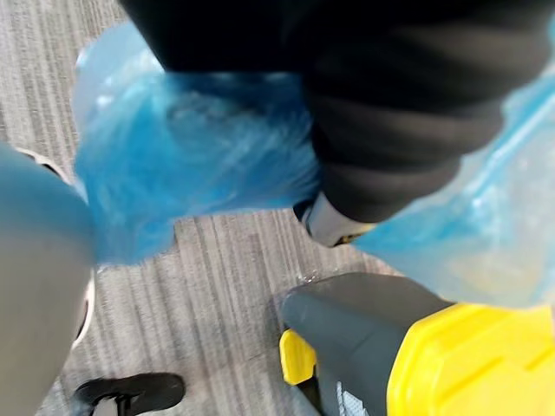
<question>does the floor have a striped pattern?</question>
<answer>yes, the floor has a streaky striped pattern.</answer>
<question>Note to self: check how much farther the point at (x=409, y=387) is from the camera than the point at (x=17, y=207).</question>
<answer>195 mm</answer>
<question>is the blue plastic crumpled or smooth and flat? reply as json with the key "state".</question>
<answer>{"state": "crumpled"}</answer>
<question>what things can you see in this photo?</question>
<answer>there's blue see-through plastic, a black gripper, a dark grey container with a yellow top, a pale rounded object and a striped grey carpet.</answer>
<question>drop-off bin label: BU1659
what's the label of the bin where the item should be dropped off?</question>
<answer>BU1659</answer>
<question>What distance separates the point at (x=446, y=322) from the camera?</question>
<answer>309 mm</answer>
